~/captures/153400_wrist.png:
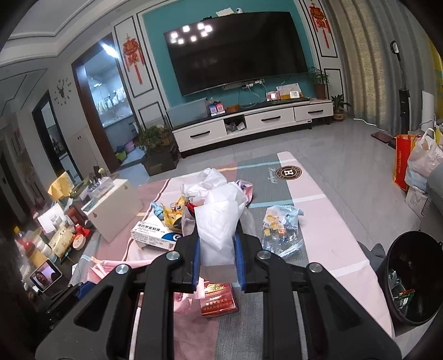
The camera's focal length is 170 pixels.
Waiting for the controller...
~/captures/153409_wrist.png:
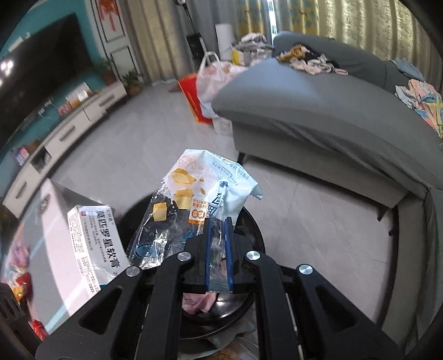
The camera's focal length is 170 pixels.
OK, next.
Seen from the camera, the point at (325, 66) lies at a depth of 0.61 metres.
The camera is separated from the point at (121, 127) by 1.39 metres.
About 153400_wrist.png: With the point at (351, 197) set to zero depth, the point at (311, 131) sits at 0.99 metres.
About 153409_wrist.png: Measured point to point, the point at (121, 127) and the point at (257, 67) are 1.34 metres apart.
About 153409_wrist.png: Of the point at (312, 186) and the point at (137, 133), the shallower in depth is the point at (312, 186).
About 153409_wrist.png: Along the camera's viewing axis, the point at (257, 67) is 0.68 metres out.
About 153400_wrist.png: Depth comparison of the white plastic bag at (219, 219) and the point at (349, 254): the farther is the point at (349, 254).
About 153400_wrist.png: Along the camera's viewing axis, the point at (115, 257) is 0.37 metres out.
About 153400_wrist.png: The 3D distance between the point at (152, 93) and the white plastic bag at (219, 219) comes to 2.34 metres.
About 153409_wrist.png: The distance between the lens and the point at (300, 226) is 0.59 metres.
